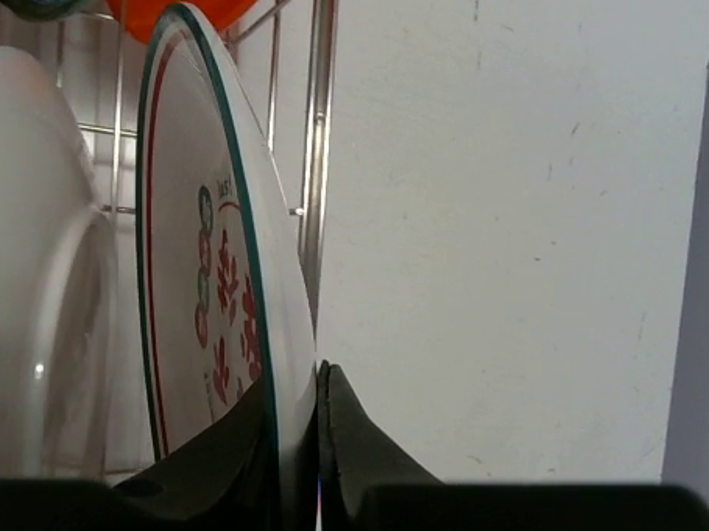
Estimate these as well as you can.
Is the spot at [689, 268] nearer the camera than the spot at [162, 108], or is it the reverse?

the spot at [162, 108]

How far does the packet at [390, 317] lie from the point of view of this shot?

not in frame

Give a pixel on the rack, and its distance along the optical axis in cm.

[323, 116], 23.1 centimetres

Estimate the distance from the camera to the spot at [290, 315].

~11.1 centimetres

